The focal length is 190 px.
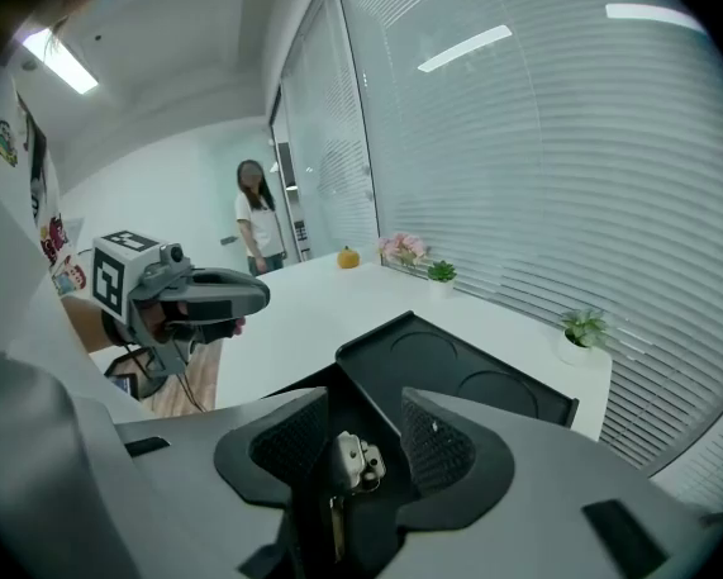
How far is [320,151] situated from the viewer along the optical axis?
3.146 ft

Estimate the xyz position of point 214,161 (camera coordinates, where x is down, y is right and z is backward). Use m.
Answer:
(-1.632, -1.831, -1.791)

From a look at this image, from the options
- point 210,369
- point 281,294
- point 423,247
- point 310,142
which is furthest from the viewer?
point 210,369

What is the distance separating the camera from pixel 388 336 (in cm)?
25.5

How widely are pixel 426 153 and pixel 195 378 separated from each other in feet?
7.290

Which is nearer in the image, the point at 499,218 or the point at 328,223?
the point at 499,218

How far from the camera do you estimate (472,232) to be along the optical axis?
0.407 metres

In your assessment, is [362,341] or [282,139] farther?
[282,139]

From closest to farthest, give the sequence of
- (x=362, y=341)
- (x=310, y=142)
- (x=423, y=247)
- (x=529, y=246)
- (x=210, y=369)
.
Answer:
(x=362, y=341) → (x=529, y=246) → (x=423, y=247) → (x=310, y=142) → (x=210, y=369)

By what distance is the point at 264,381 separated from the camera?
294 millimetres

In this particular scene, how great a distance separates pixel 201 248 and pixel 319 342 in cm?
251.3

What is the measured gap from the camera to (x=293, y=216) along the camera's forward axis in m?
2.525

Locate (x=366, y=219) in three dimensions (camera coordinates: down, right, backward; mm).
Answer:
(-294, 22, -783)

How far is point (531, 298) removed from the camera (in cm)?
32.4

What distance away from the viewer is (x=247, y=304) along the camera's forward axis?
167 millimetres

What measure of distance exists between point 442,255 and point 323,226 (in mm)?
979

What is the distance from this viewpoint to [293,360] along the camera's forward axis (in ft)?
1.112

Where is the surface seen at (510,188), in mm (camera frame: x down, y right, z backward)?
(-200, 292, -297)

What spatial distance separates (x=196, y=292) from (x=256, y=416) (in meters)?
0.141

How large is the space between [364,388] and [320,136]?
1.219m

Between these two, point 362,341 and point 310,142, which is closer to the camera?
point 362,341

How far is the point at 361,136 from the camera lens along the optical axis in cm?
61.4

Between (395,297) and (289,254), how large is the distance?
2470mm
